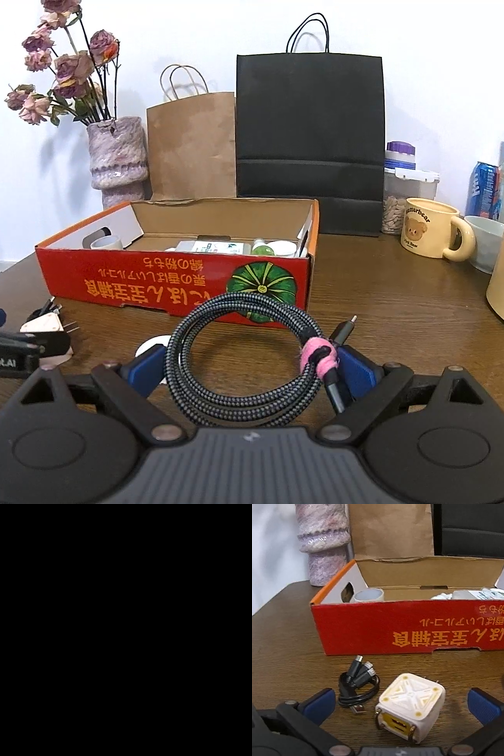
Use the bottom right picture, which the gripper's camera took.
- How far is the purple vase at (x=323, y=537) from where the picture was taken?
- Estimated at 0.442 m.
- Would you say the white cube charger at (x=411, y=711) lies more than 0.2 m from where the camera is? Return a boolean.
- false
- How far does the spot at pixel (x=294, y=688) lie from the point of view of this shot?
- 0.216 m.
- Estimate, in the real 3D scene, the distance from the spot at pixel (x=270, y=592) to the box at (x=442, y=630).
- That's roughly 0.645 m.
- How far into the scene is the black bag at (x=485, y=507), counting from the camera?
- Its depth is about 0.378 m.
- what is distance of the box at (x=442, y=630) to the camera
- The depth is 0.221 m.
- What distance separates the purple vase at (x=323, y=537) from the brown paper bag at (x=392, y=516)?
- Just about 0.174 m.
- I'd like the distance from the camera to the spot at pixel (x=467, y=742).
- 0.060 m, roughly.
